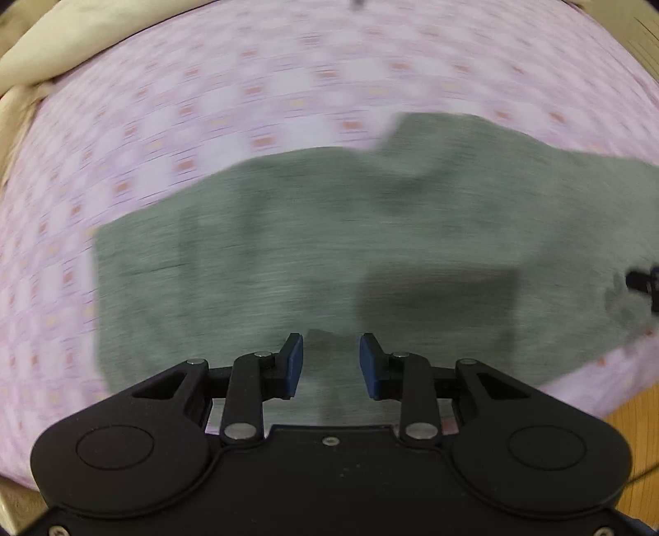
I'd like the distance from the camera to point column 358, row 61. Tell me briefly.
23.6 centimeters from the camera.
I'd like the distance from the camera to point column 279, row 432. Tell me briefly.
6.5 centimeters from the camera.
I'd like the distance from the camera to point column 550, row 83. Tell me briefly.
22.4 centimeters from the camera.
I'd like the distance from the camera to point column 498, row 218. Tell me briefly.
18.5 centimeters from the camera.
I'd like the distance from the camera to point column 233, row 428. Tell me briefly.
6.5 centimeters from the camera.
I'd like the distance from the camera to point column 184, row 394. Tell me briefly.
7.8 centimeters from the camera.
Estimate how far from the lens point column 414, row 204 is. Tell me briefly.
Somewhere near 19.1 centimeters.
